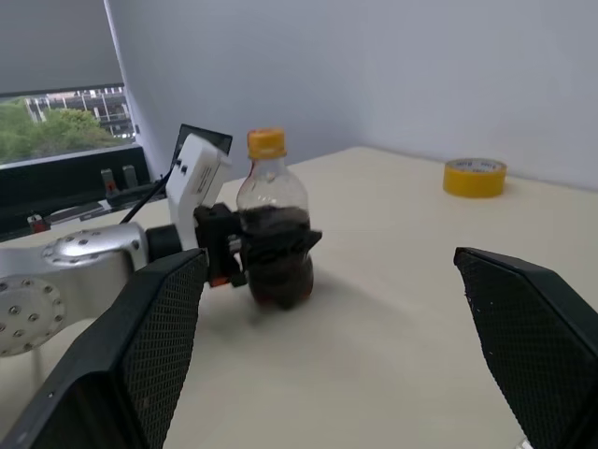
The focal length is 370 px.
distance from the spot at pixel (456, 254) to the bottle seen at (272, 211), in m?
~0.215 m.
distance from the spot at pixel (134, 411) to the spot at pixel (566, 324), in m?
~0.074 m.
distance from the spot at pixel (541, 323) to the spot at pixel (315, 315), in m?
~0.270 m.
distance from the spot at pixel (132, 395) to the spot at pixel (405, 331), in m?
~0.275 m.
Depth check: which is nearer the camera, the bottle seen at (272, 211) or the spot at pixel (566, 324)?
The spot at pixel (566, 324).
